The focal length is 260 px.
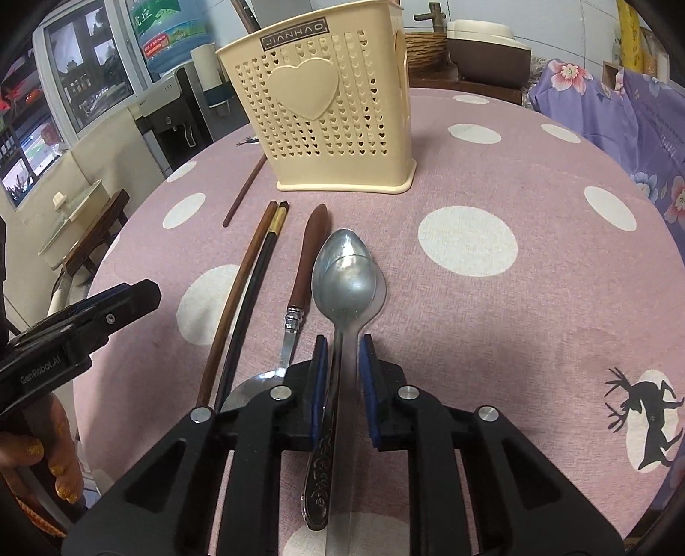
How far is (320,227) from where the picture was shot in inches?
7.20

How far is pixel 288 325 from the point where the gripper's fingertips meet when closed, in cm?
3.5

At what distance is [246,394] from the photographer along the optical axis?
11.8 cm

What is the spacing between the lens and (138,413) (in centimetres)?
12.2

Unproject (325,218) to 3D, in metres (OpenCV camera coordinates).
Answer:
(-0.013, -0.042, 0.191)

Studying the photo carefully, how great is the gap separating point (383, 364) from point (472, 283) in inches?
3.14

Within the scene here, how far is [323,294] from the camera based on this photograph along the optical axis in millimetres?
145

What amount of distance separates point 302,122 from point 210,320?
16.3 cm

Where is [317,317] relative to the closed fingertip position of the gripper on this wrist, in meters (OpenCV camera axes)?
(-0.016, -0.013, 0.019)

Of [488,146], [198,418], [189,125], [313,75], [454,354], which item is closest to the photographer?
[198,418]

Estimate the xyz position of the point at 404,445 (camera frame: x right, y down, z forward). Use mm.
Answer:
(18, 50, 65)

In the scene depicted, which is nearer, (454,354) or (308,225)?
(454,354)

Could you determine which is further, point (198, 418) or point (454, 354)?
point (454, 354)

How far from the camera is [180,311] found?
6.86 inches

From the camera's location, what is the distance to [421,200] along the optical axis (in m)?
0.196

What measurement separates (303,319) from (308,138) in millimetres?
144

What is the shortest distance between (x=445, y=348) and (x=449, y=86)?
2.311ft

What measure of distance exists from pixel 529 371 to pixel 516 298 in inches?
1.75

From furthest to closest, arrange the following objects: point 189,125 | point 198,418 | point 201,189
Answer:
1. point 189,125
2. point 201,189
3. point 198,418

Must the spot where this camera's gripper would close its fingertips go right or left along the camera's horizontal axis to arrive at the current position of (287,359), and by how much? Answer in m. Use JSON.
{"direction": "left", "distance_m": 0.031}

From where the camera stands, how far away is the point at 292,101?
16.4cm

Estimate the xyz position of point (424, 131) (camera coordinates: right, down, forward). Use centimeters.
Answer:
(10.2, -18.4, 28.6)

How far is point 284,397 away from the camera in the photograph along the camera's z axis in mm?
75

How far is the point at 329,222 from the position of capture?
0.658ft

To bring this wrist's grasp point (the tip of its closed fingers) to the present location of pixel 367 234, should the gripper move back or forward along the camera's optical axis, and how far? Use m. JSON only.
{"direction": "forward", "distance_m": 0.054}

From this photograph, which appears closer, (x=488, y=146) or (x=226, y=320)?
(x=226, y=320)

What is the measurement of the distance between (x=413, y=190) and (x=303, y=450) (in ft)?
0.659
